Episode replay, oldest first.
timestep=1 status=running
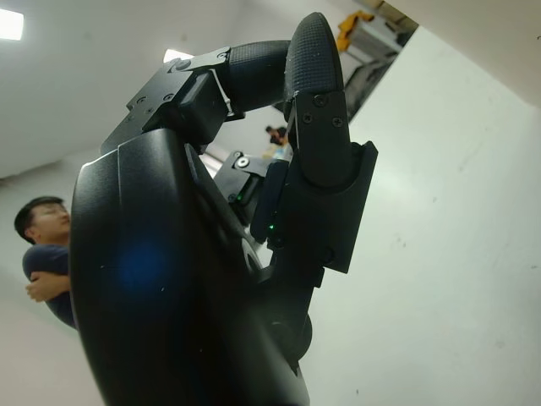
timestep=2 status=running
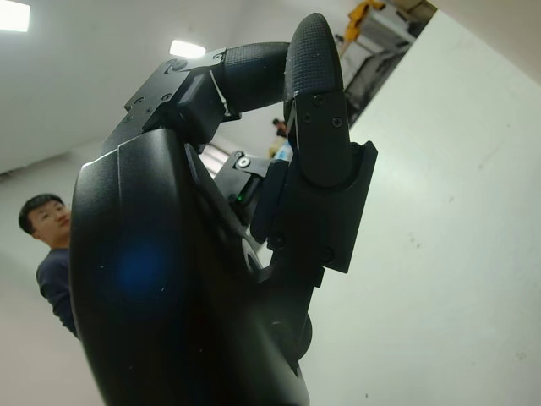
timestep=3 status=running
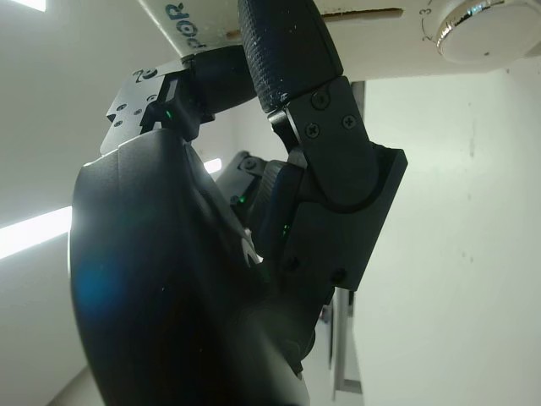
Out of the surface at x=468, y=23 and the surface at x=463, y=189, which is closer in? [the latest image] surface at x=468, y=23
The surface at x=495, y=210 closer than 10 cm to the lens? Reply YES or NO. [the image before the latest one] NO
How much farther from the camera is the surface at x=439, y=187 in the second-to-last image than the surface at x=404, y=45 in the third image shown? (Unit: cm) 10.9
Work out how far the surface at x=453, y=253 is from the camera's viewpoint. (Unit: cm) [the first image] 16.5
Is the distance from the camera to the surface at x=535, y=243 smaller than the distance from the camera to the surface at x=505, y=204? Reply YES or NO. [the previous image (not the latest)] YES
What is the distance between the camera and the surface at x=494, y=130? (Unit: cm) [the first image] 18.5
